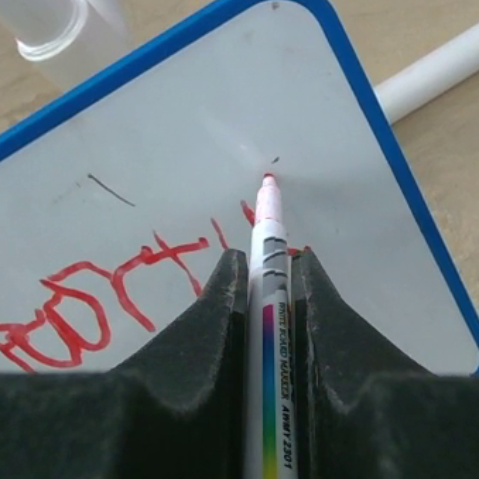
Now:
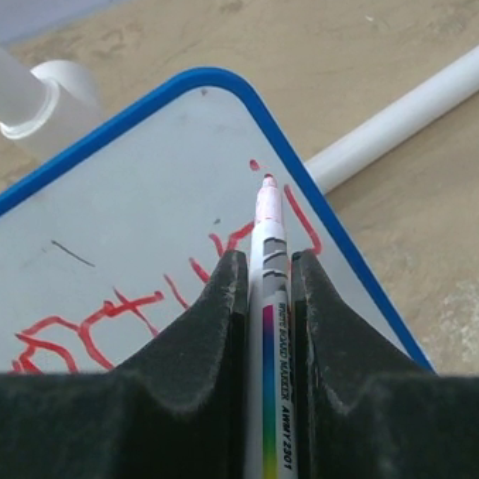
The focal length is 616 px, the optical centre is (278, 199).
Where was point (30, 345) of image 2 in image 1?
[56, 292]
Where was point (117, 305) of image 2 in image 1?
[157, 252]
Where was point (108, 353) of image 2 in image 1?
[142, 306]
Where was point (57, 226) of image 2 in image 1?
[94, 157]
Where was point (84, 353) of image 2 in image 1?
[116, 305]
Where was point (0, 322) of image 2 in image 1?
[23, 266]
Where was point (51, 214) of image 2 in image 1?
[88, 142]
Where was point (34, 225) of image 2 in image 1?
[68, 155]
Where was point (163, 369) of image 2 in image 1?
on the gripper
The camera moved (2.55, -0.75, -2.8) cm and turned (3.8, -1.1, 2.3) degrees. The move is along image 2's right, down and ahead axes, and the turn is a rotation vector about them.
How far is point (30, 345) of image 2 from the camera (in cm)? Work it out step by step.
Match in image 1: (56, 292)
Lens distortion: small
With the camera's turn undone = (56, 292) rotated by (-3.8, 1.1, -2.3) degrees = (71, 342)
Shift in x = 71 - 30 = 41 px
Pixels from centre = 71 - 278 = -207 px
Depth = (focal length * move right - pixels from centre * move ahead) / shift = (616 * 2.55 - (-207) * (-2.8)) / 41 = (1570.8 - 579.6) / 41 = 991.2 / 41 = 24.2 cm
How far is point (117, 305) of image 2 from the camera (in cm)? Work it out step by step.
Match in image 1: (157, 252)
Lens distortion: small
With the camera's turn undone = (157, 252) rotated by (-3.8, 1.1, -2.3) degrees = (171, 298)
Shift in x = 171 - 117 = 54 px
Pixels from centre = 171 - 278 = -107 px
Depth = (focal length * move right - pixels from centre * move ahead) / shift = (616 * 2.55 - (-107) * (-2.8)) / 54 = (1570.8 - 299.6) / 54 = 1271.2 / 54 = 23.5 cm
